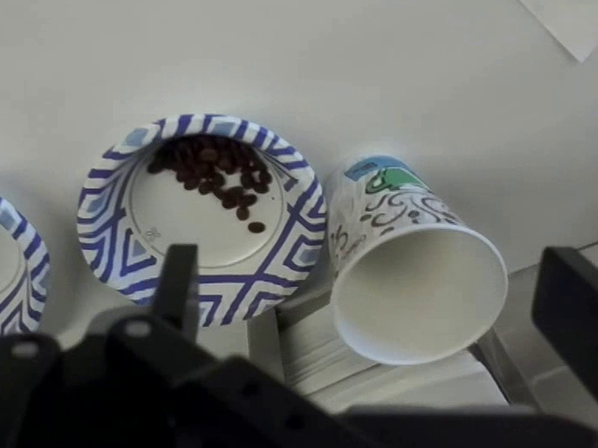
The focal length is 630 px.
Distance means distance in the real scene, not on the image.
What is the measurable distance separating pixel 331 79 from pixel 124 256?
0.172 metres

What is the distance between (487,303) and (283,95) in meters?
0.165

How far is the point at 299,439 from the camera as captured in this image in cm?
8.2

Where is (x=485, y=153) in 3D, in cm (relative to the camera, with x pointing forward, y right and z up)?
(41.5, 11.9, 4.6)

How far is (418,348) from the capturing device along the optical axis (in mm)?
360

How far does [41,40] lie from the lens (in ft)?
1.125

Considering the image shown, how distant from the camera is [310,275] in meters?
0.443

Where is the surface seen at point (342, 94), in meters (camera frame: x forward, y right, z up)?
(0.381, 0.026, 0.079)

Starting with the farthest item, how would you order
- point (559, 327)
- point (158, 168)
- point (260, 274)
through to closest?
point (260, 274) → point (158, 168) → point (559, 327)

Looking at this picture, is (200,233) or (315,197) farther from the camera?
(200,233)

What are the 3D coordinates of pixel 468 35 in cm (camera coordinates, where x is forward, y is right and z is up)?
(37.1, 9.8, 11.0)

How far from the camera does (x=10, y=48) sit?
34.3 cm

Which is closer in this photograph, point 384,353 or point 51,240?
point 384,353

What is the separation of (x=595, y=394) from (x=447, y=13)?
0.272 meters

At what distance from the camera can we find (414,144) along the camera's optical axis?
0.406m

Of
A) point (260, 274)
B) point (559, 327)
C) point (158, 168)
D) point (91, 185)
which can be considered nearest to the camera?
point (559, 327)

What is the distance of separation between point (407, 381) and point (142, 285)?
17.5 cm

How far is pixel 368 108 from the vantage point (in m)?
0.388

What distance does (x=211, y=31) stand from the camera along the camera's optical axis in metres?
0.352

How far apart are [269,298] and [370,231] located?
4.64 inches

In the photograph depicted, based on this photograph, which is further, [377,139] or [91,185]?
[377,139]

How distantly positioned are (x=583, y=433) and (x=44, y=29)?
1.103ft

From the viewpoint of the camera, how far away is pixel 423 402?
36.0cm
